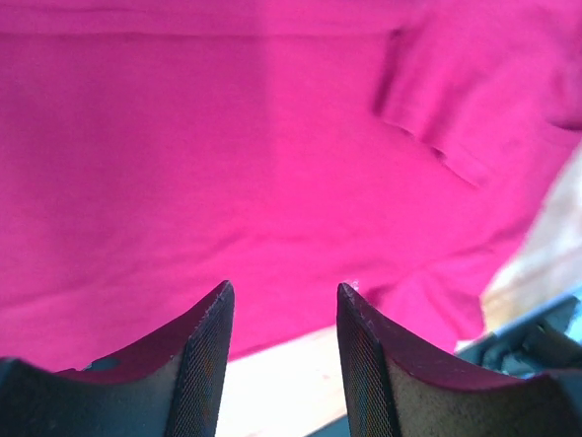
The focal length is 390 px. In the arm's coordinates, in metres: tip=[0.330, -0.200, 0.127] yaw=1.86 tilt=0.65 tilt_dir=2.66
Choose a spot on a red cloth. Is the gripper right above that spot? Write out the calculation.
Red cloth: pixel (163, 150)
Spot straight below the gripper: (201, 207)
Offset right in the image ≈ -0.020 m
Offset up in the image ≈ 0.038 m
Image right, in the arm's axes = (cos(yaw), sin(yaw)) = (cos(1.86), sin(1.86)) = (-0.285, 0.958)
Image up, in the arm's axes = (-sin(yaw), cos(yaw)) = (-0.958, -0.285)
Move = offset right * image right + offset up * image up = -0.020 * (-0.285, 0.958) + 0.038 * (-0.958, -0.285) = (-0.031, -0.030) m
Goal = tip + move = (0.330, -0.200) + (-0.031, -0.030) = (0.299, -0.230) m
Length of the move = sqrt((-0.031)^2 + (-0.030)^2) = 0.043 m
Lined up (within 0.02 m)? 0.043 >= 0.02, so no
